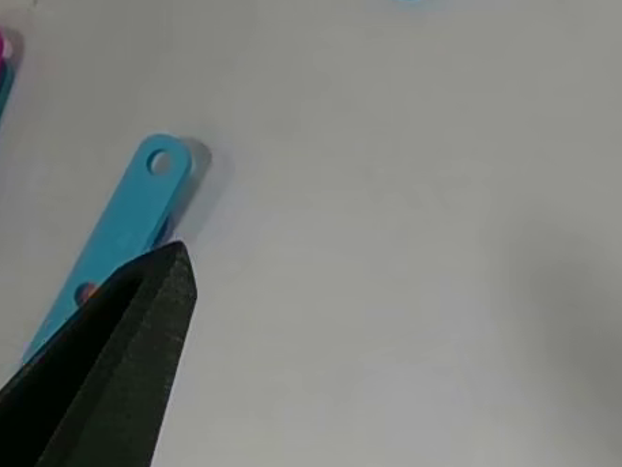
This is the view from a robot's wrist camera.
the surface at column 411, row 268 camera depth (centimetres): 28.0
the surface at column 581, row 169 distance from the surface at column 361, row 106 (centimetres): 7.7
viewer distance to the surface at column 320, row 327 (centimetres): 28.6
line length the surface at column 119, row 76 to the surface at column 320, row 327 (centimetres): 12.2
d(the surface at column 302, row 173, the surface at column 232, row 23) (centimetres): 6.4
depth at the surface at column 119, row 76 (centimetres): 33.7
